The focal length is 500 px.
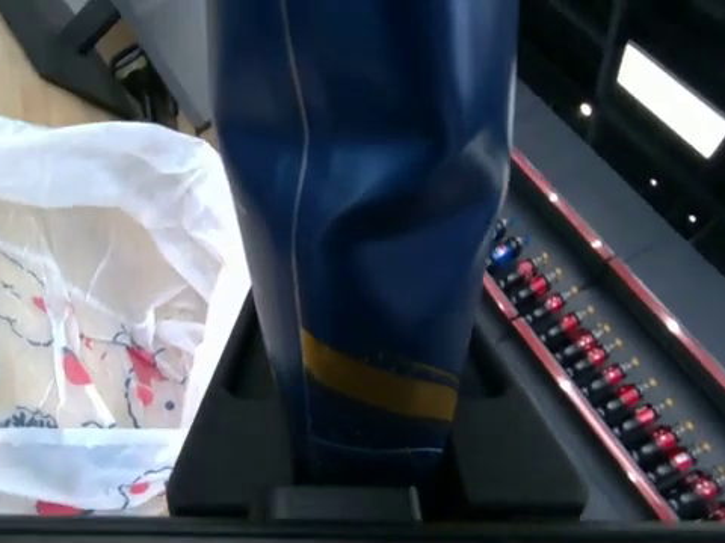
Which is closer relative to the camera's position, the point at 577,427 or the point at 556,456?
the point at 556,456

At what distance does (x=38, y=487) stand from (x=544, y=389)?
6.106 feet

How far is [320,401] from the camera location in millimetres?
62

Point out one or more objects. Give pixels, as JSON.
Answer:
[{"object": "pouch", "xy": [358, 227]}]

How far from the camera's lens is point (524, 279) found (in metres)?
1.948

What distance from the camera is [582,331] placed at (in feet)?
6.089

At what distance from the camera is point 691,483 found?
5.450ft

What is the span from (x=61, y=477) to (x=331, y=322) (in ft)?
0.836

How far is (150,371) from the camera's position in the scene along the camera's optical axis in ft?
1.264

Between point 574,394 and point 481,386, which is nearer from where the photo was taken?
point 481,386

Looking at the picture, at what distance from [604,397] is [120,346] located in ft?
5.815

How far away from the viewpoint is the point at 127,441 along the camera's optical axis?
0.898 feet

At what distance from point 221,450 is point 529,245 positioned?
2041 millimetres

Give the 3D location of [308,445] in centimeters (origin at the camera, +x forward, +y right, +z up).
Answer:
(6.6, -0.7, -2.4)

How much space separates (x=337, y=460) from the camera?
6.7 cm

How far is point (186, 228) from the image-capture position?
17.21 inches

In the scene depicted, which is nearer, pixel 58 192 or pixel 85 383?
pixel 85 383

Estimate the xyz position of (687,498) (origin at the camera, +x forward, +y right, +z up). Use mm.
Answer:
(1648, 1012, -713)
